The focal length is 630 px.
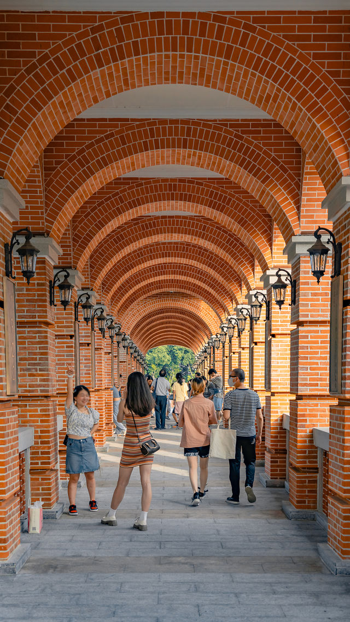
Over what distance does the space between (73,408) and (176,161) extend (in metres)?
4.17

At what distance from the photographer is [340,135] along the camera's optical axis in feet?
19.0

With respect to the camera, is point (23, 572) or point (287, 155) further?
point (287, 155)

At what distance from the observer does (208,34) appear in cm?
585

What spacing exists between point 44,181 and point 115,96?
1428mm

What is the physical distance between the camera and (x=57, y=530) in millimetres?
6910

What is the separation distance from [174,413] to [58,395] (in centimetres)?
402

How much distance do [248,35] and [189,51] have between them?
569 mm

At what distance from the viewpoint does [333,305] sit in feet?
19.5

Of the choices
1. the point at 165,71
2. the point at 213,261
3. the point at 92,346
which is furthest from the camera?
the point at 213,261

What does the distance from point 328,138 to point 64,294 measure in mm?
4282

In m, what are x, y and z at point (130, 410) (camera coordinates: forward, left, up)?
(6.73, 0.47, -1.06)

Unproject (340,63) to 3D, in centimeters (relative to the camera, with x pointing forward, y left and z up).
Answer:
(584, -154, 229)

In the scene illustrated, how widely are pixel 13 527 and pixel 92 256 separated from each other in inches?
321

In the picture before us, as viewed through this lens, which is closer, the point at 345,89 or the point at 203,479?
the point at 345,89

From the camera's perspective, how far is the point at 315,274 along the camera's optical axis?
6.32 m

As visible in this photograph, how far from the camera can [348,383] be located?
553cm

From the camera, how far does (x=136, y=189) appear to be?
11312mm

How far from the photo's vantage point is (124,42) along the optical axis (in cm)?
584

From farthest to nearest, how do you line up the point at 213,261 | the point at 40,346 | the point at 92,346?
the point at 213,261
the point at 92,346
the point at 40,346

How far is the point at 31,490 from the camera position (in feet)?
24.6

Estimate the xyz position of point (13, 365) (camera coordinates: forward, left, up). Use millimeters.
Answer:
(6035, 1542, -524)

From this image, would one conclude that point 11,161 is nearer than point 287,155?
Yes
